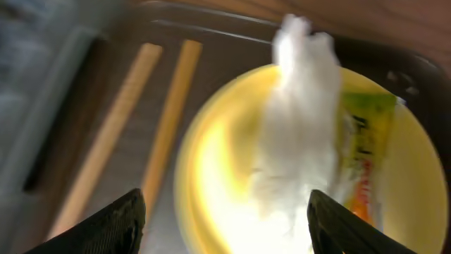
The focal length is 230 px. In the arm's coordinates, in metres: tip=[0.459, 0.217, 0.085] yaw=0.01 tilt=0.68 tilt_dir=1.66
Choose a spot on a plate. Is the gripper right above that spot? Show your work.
Plate: at (212, 184)
Spot straight below the gripper: (230, 198)
Gap right in the picture ≈ -0.015 m
Gap up in the picture ≈ 0.010 m
Picture right, in the arm's axes = (cos(yaw), sin(yaw)) = (cos(0.01), sin(0.01)) = (1.000, 0.010)
Picture up, in the arm's axes = (-sin(yaw), cos(yaw)) = (-0.010, 1.000)
Move = gap right × picture right + gap up × picture up = -0.015 × (1.000, 0.010) + 0.010 × (-0.010, 1.000) = (-0.015, 0.010) m
Goal = tip + move = (0.459, 0.217) + (-0.015, 0.010) = (0.444, 0.227) m
Distance to move = √((-0.015)² + 0.010²) = 0.018 m
Lined up (within 0.02 m)? 0.018 < 0.02, so yes
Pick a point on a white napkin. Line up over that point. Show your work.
White napkin: at (296, 142)
Spot straight below the gripper: (230, 198)
Gap right in the picture ≈ 0.050 m
Gap up in the picture ≈ 0.041 m
Picture right, in the arm's axes = (cos(yaw), sin(yaw)) = (cos(0.01), sin(0.01)) = (1.000, 0.010)
Picture up, in the arm's axes = (-sin(yaw), cos(yaw)) = (-0.010, 1.000)
Move = gap right × picture right + gap up × picture up = 0.050 × (1.000, 0.010) + 0.041 × (-0.010, 1.000) = (0.050, 0.042) m
Goal = tip + move = (0.459, 0.217) + (0.050, 0.042) = (0.509, 0.259) m
Distance to move = √(0.050² + 0.042²) = 0.065 m
Lined up already (within 0.02 m)? 0.065 ≥ 0.02, so no
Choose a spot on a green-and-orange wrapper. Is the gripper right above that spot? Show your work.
Green-and-orange wrapper: at (366, 155)
Spot straight below the gripper: (230, 198)
Gap right in the picture ≈ 0.103 m
Gap up in the picture ≈ 0.032 m
Picture right, in the arm's axes = (cos(yaw), sin(yaw)) = (cos(0.01), sin(0.01)) = (1.000, 0.010)
Picture up, in the arm's axes = (-sin(yaw), cos(yaw)) = (-0.010, 1.000)
Move = gap right × picture right + gap up × picture up = 0.103 × (1.000, 0.010) + 0.032 × (-0.010, 1.000) = (0.103, 0.033) m
Goal = tip + move = (0.459, 0.217) + (0.103, 0.033) = (0.562, 0.250) m
Distance to move = √(0.103² + 0.033²) = 0.108 m
Lined up (within 0.02 m)? 0.108 ≥ 0.02, so no
